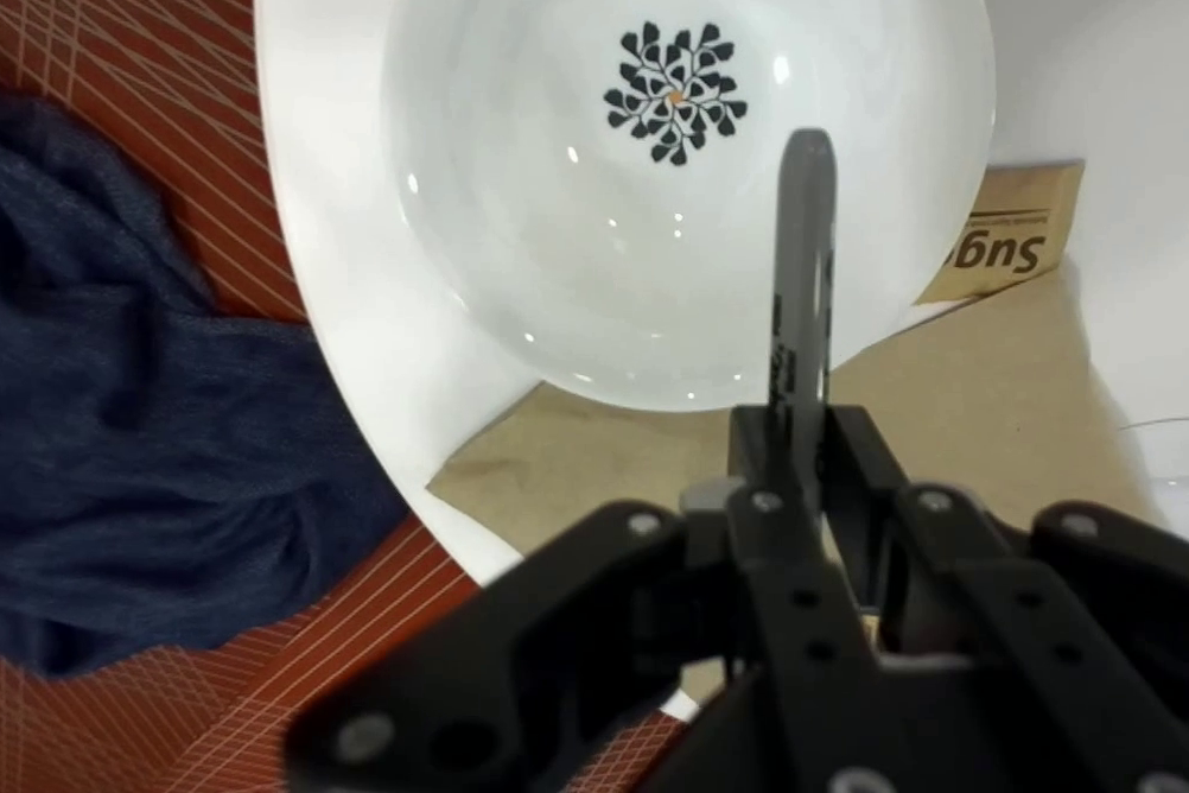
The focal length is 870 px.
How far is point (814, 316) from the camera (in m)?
0.17
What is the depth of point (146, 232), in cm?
55.9
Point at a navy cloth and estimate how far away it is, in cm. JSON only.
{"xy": [134, 494], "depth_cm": 61.8}
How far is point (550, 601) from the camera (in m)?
0.10
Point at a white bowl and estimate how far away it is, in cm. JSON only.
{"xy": [614, 67], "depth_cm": 26.0}
